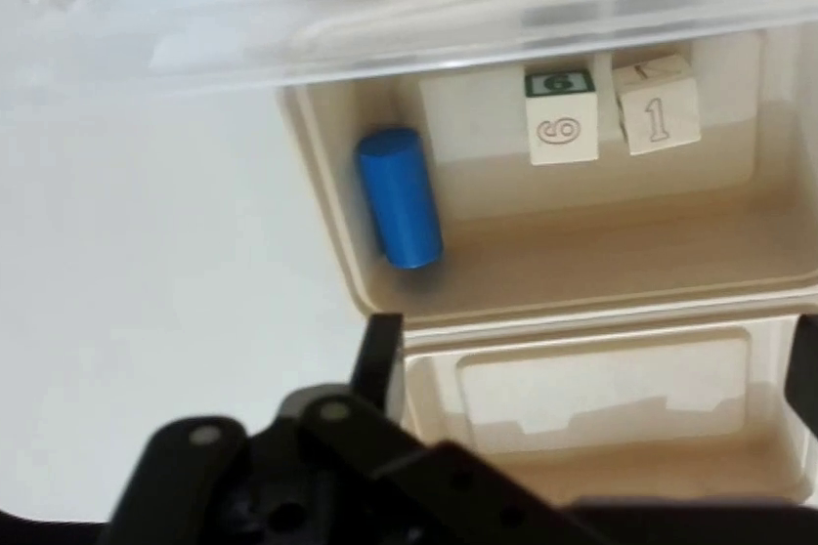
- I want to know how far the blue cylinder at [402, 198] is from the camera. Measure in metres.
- About 0.339 metres.
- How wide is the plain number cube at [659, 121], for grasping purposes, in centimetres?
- About 3.5 centimetres.
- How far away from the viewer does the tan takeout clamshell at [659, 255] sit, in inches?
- It's roughly 14.3 inches from the lens.
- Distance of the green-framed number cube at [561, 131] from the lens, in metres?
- I'd say 0.333 metres.
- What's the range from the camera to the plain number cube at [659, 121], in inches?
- I'd estimate 13.2 inches.
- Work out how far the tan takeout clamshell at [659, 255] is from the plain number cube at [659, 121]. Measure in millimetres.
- Somewhere around 68 millimetres.
